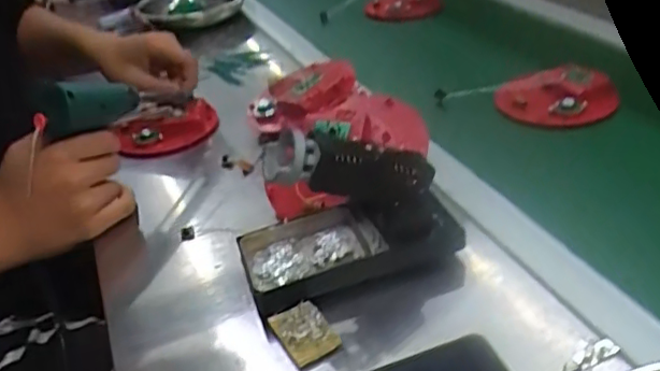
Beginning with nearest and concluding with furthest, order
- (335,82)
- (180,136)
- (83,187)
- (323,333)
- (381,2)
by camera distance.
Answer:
(323,333), (83,187), (335,82), (180,136), (381,2)

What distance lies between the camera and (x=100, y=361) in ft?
2.220

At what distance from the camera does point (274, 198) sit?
0.592 m

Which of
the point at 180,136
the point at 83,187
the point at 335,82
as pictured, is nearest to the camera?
the point at 83,187

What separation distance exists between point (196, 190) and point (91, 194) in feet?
0.520

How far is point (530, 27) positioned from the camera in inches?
42.27

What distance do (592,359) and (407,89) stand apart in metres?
0.759

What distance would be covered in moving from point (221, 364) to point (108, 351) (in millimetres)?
127

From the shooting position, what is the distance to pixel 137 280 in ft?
2.033

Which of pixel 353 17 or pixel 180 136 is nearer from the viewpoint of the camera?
pixel 180 136

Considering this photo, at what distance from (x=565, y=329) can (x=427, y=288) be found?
10.8 centimetres

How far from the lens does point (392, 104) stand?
643 mm

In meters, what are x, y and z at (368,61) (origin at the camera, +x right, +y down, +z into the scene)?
(0.065, -0.210, 1.087)

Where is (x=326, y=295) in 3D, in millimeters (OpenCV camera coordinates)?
(-3, 82, 477)

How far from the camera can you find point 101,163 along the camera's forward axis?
0.589m

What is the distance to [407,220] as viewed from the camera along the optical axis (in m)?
0.502

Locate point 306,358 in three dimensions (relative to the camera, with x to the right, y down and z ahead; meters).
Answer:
(-0.016, 0.116, 0.430)

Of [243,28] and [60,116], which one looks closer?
[60,116]

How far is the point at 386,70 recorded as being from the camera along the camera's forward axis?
1095mm

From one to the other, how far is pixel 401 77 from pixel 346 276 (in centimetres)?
68.7

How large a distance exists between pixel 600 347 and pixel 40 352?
54.7 cm

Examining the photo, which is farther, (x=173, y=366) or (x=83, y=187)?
(x=173, y=366)

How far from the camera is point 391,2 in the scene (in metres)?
1.056
